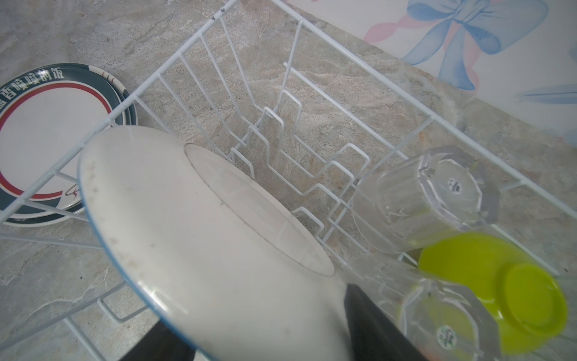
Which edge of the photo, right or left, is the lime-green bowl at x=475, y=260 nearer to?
Right.
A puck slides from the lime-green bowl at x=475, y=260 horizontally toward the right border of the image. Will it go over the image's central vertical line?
No.
